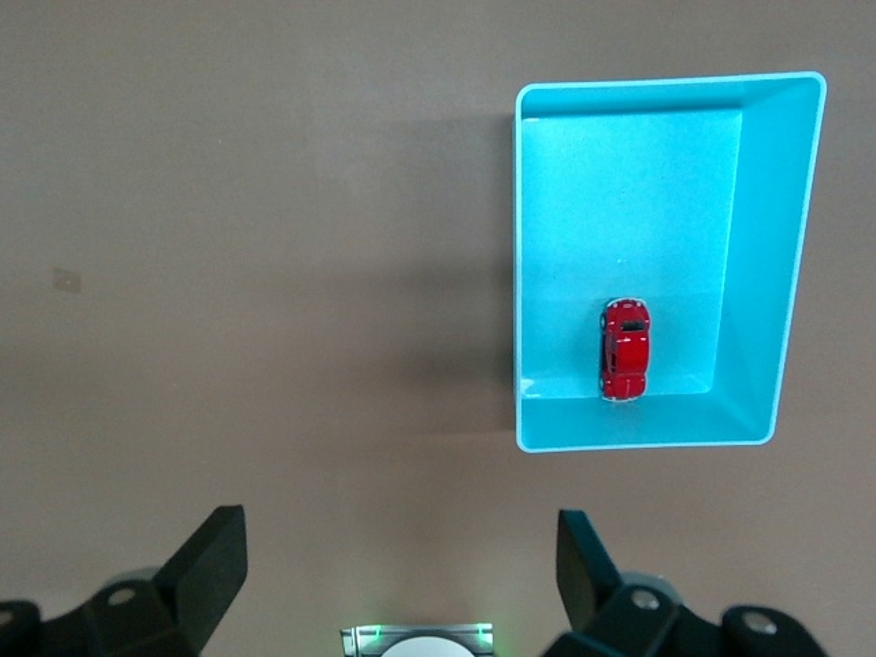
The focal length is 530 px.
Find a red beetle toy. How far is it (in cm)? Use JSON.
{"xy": [626, 346], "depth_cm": 53.4}
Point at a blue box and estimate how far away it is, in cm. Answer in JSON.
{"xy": [765, 260], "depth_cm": 48.4}
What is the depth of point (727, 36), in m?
0.487
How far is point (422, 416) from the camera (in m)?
0.599
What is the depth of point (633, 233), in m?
0.539
